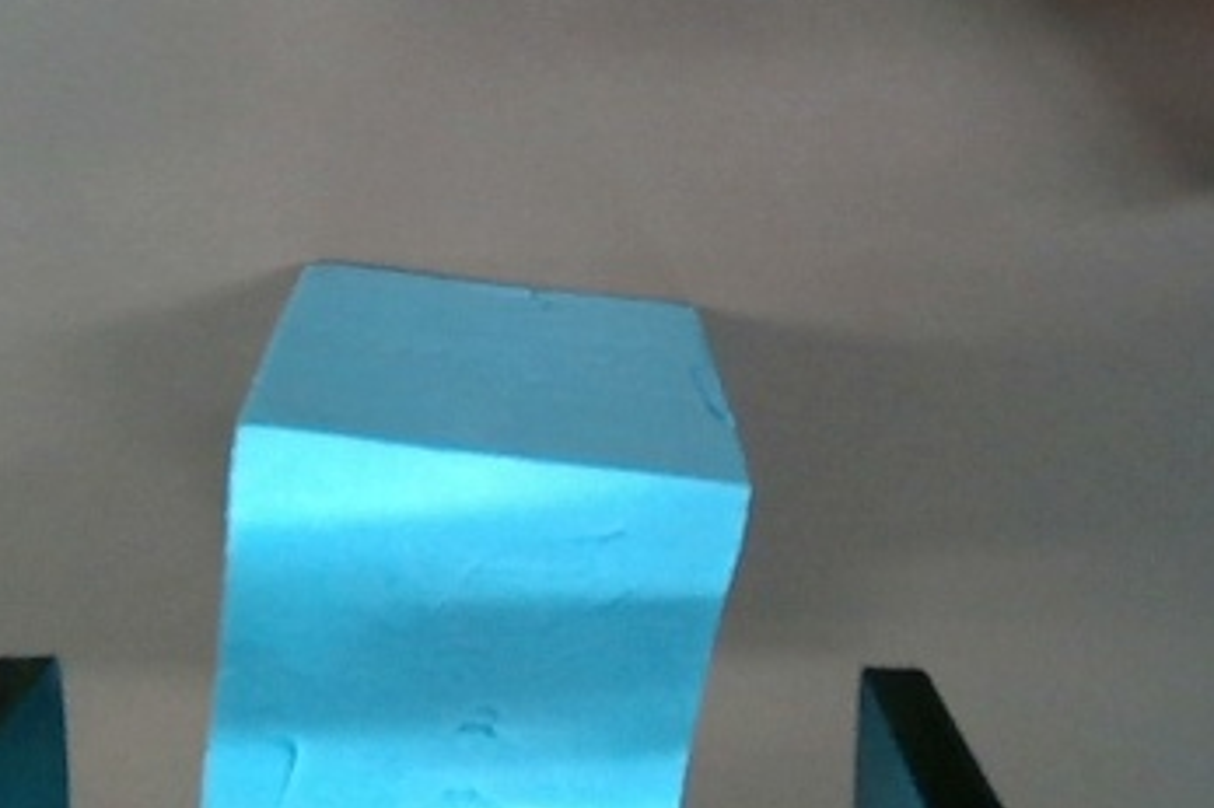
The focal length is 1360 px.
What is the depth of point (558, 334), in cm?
19.9
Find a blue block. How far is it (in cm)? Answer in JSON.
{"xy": [488, 487], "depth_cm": 16.1}
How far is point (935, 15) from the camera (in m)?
0.20
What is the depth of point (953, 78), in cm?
20.5
